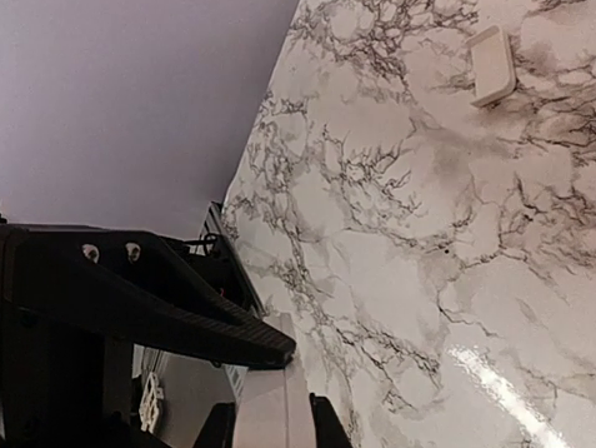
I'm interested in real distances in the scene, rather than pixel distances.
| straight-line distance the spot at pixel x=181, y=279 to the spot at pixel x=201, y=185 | 0.675 m |
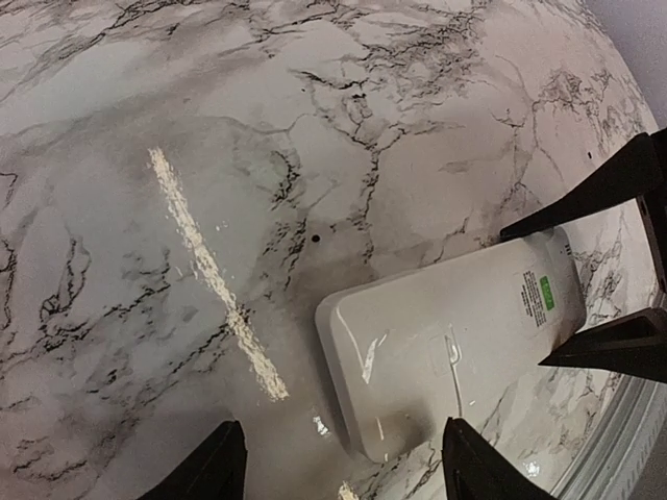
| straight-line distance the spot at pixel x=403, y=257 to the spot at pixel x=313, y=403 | 0.063 m |
